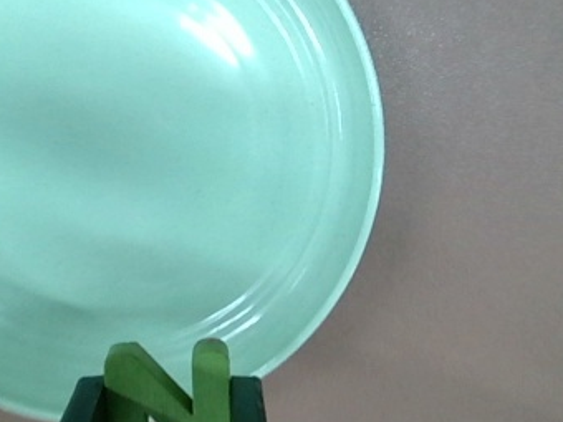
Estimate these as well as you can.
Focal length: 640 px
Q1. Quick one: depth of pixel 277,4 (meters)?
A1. 0.217 meters.

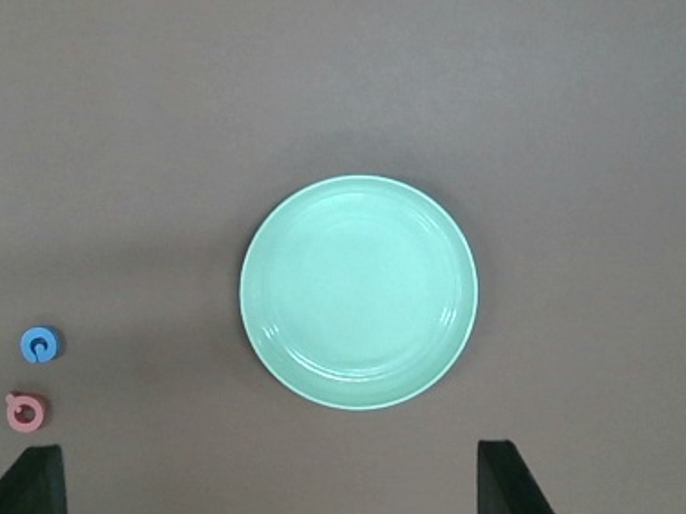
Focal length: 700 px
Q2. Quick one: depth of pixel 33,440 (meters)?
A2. 0.618 meters.

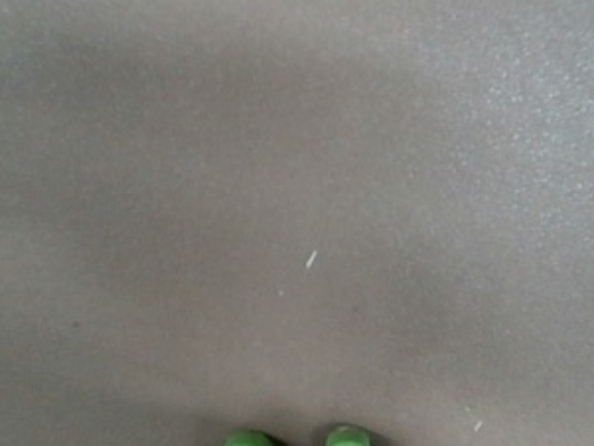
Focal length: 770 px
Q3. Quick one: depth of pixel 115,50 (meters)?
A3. 0.145 meters.

